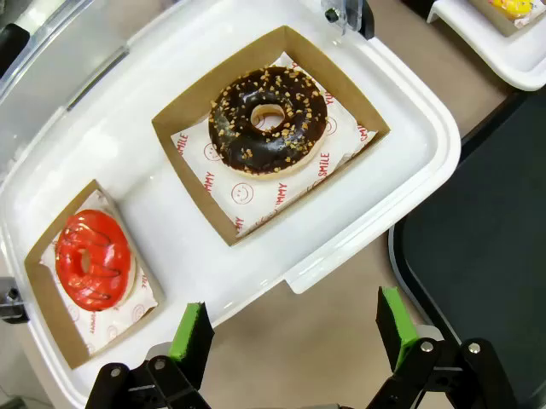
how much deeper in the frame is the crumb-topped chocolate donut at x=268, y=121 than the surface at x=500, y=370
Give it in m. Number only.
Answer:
0.166
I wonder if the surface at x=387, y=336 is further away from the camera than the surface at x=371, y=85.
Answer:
No
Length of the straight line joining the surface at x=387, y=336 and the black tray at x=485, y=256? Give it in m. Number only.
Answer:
0.166
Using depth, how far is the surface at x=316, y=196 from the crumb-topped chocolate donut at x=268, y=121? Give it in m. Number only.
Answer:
0.072
